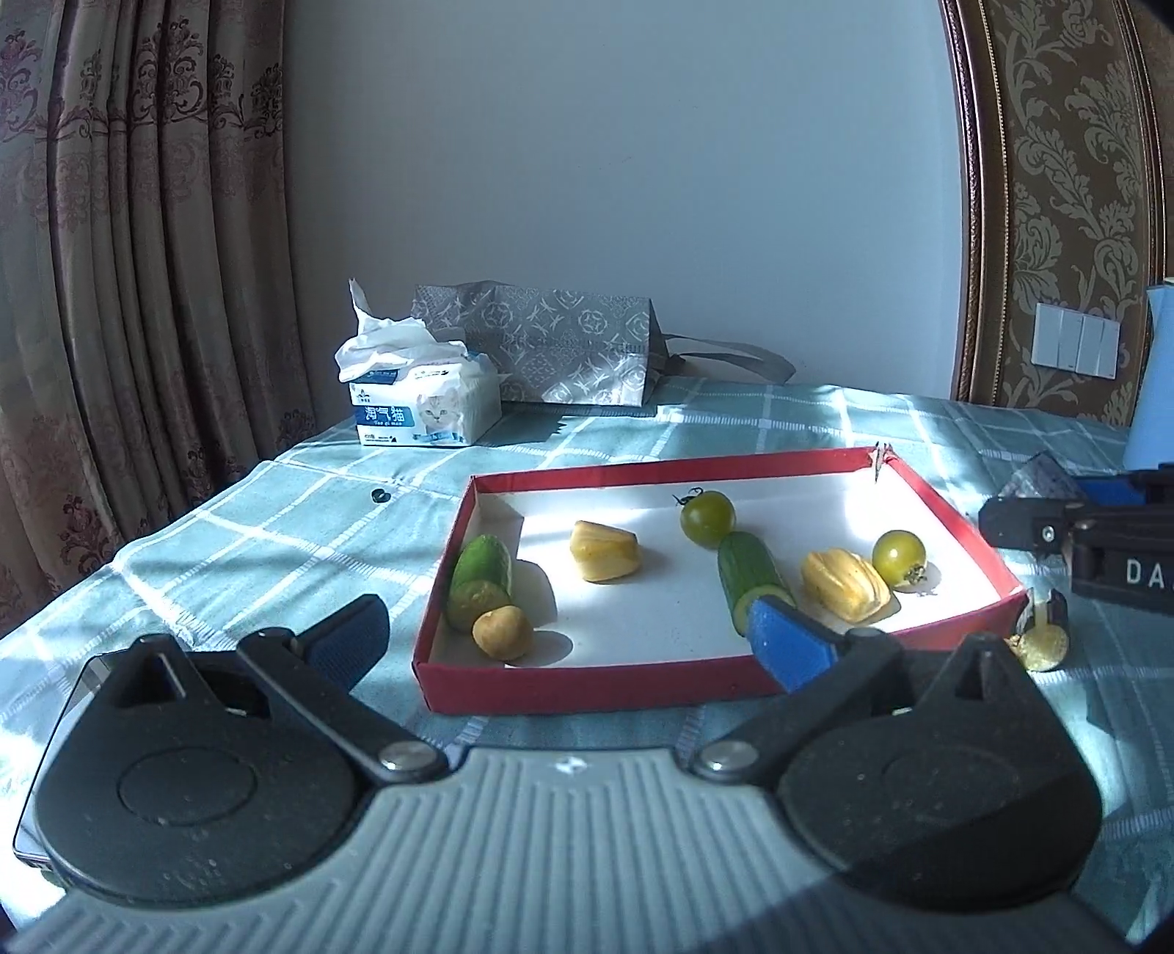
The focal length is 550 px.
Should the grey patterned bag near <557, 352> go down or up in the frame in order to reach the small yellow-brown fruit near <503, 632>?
down
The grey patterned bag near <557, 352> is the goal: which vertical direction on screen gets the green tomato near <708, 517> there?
up
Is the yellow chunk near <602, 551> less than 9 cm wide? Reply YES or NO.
YES
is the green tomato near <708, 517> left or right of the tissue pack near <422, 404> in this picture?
right
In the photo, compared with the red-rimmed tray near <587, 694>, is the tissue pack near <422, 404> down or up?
up
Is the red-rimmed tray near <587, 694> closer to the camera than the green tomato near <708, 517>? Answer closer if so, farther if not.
closer
